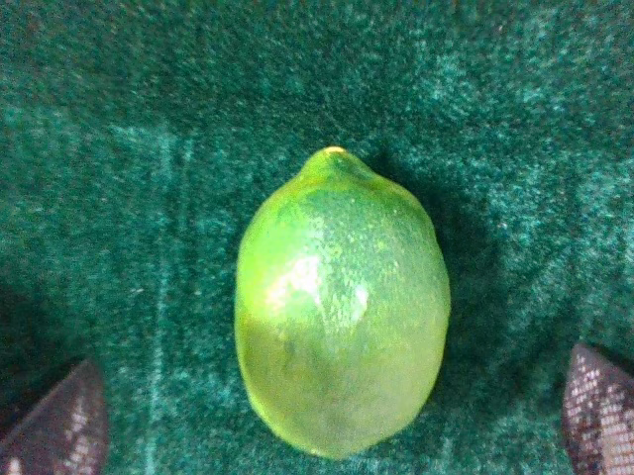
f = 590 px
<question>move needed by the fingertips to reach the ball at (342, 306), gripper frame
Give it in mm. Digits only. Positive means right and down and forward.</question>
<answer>[2, -4, 30]</answer>
